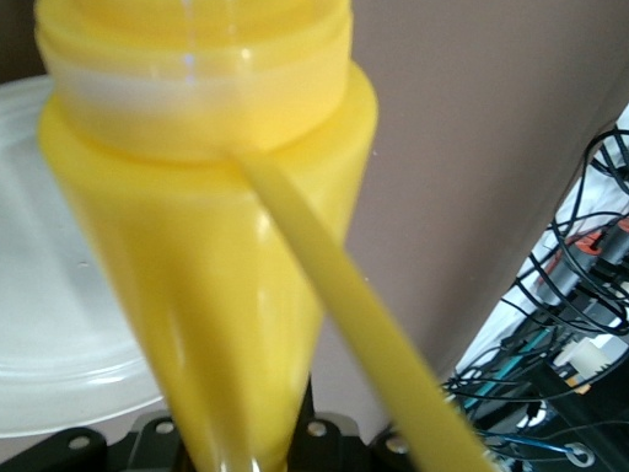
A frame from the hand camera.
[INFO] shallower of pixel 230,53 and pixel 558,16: pixel 230,53
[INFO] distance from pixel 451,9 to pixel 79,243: 0.20 meters
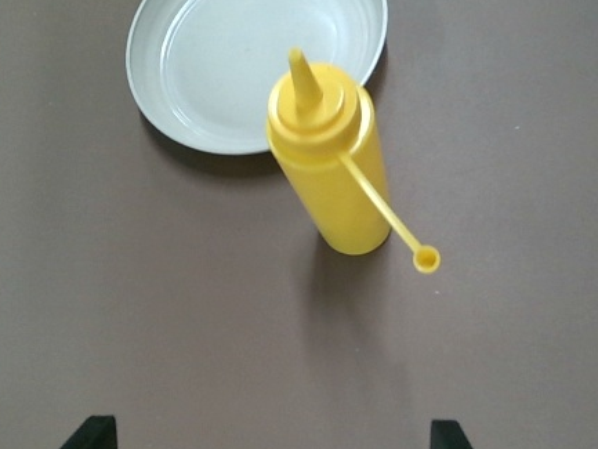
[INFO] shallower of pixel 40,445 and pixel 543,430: pixel 543,430
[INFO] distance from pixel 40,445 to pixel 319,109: 0.30 meters
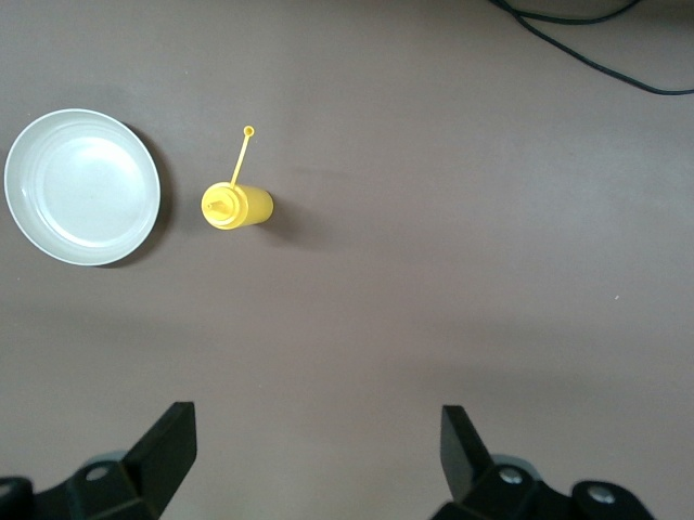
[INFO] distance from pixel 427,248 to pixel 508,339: 0.17 meters
